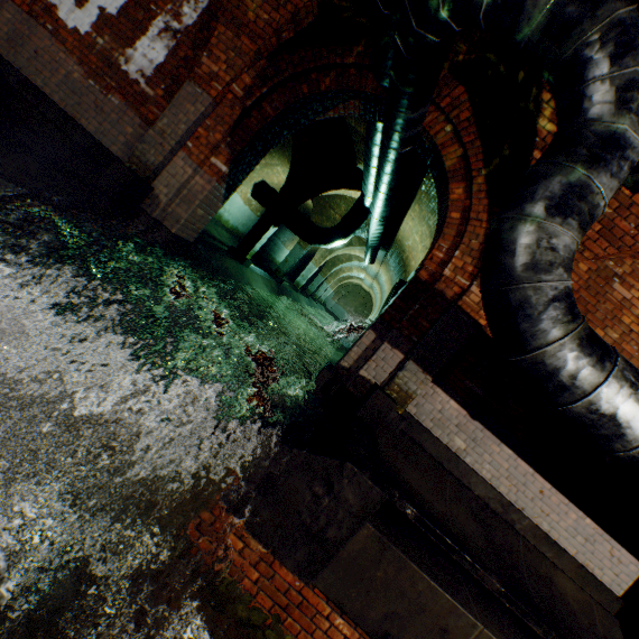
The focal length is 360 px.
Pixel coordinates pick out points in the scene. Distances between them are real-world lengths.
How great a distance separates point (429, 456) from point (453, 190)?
381 cm

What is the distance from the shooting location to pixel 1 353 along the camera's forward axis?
349cm

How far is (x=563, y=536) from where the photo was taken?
493cm

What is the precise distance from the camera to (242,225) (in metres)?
21.4

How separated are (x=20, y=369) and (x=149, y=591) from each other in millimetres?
2339

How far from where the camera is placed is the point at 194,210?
5.59m

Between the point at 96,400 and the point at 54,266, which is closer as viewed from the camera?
the point at 54,266

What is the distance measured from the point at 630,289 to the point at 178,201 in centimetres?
669

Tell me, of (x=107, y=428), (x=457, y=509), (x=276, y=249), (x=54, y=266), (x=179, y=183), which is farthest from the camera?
(x=276, y=249)

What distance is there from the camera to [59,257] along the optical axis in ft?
10.5

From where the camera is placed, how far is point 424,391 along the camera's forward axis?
5136mm

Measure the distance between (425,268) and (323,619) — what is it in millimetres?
4220

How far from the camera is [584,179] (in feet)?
7.85

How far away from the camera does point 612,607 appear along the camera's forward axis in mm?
4773

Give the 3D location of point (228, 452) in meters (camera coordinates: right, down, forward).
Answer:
(-0.75, 1.10, 3.01)

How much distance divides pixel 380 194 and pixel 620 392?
255 inches

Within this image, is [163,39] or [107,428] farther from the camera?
[163,39]

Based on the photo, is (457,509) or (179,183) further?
(179,183)

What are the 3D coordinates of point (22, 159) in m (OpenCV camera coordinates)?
(-2.84, -1.54, 3.58)

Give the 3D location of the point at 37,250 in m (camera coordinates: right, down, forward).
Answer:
(-2.41, -0.59, 3.18)

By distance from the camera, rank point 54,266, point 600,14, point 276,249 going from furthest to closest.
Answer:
point 276,249
point 54,266
point 600,14

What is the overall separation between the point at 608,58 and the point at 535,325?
193cm

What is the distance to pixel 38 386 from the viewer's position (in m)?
3.48
